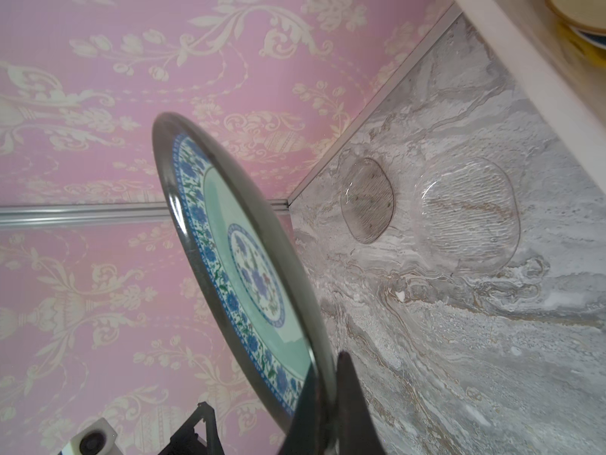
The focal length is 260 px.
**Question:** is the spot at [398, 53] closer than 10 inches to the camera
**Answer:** no

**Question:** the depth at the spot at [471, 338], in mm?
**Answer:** The distance between the lens and the spot at [471, 338] is 332 millimetres.

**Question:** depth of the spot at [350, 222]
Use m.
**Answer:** The camera is separated from the spot at [350, 222] by 0.554 metres.

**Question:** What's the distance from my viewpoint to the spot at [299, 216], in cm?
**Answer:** The distance from the camera to the spot at [299, 216] is 77.8 centimetres.

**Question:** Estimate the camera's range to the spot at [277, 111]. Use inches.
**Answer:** Measured from the camera, the spot at [277, 111] is 19.0 inches away.

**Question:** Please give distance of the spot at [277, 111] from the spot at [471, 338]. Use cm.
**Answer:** The actual distance between the spot at [277, 111] and the spot at [471, 338] is close to 46.8 centimetres.

